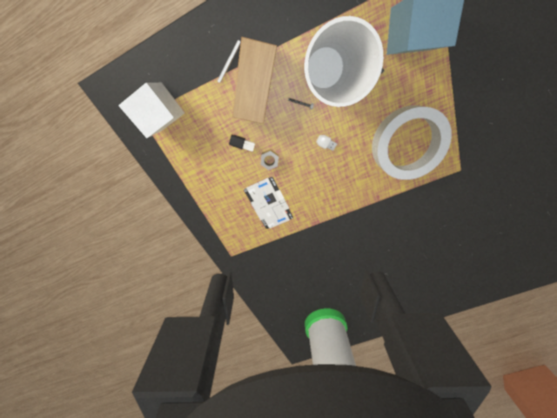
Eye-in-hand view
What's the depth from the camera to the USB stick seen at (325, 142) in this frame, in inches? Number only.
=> 14.8
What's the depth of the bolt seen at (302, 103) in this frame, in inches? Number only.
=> 13.9
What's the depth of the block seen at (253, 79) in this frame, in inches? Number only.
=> 12.2
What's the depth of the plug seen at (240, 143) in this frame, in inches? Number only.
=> 14.6
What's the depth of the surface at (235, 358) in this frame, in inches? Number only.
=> 69.3
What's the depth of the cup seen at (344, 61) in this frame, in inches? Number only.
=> 12.9
